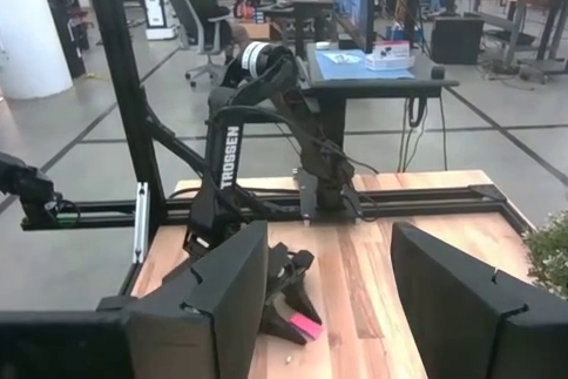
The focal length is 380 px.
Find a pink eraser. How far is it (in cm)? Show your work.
Pixel: (299, 320)
Edge pixels: (291, 316), (319, 333)
Apparent size = sqrt((319 - 291)^2 + (333 - 316)^2) = 33 px
Actual size: about 4.8 cm
Distance = focal length * actual size / apparent size = 380 * 4.8 / 33 = 55.3 cm
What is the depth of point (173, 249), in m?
0.73
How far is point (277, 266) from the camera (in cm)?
56.5
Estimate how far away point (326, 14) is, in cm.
332.8
